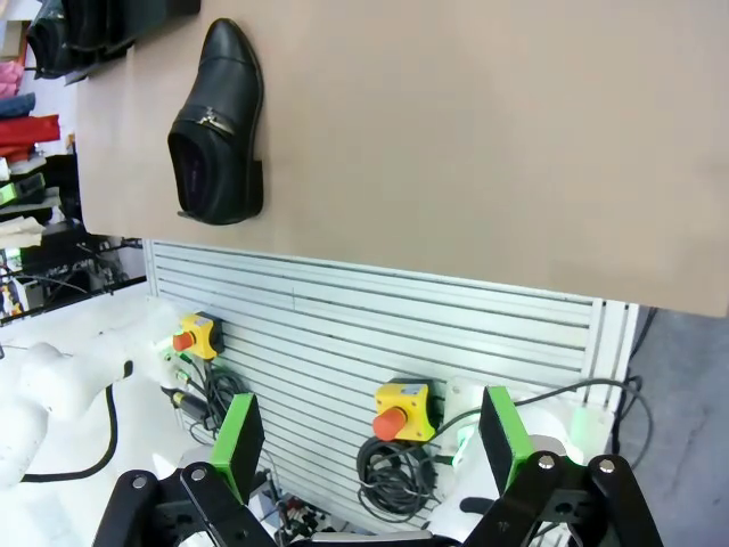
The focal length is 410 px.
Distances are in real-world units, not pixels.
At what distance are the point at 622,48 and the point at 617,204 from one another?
0.444ft

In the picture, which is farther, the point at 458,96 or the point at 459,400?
the point at 459,400

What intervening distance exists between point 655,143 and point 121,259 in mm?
3140

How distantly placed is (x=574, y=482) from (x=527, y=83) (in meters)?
0.326

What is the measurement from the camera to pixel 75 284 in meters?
2.970

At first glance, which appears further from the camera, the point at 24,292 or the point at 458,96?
the point at 24,292

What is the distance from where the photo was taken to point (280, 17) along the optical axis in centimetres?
42.4

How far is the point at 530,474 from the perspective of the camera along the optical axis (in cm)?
9.0

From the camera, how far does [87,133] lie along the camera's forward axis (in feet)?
2.520

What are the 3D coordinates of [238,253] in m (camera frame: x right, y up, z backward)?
(-0.238, 0.052, -0.765)

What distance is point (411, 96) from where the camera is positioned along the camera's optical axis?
0.371 meters

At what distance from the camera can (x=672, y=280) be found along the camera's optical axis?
0.937 ft

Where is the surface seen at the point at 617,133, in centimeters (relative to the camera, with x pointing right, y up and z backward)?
(21.0, 12.1, -28.2)

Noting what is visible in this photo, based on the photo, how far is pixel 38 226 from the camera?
149.9 centimetres

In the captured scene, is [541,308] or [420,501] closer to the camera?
[541,308]

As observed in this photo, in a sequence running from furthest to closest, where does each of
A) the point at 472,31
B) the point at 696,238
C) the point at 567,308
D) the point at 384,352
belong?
the point at 384,352
the point at 567,308
the point at 472,31
the point at 696,238

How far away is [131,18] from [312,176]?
42.3 cm

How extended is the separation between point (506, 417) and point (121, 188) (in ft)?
2.700

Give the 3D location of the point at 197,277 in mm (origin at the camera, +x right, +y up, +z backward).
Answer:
(-363, 7, -858)

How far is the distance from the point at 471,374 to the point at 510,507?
50.3 centimetres

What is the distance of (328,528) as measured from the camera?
2.819ft

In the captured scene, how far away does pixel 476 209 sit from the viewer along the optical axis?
0.368 m

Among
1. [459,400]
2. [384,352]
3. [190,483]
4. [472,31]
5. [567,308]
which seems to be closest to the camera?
[190,483]
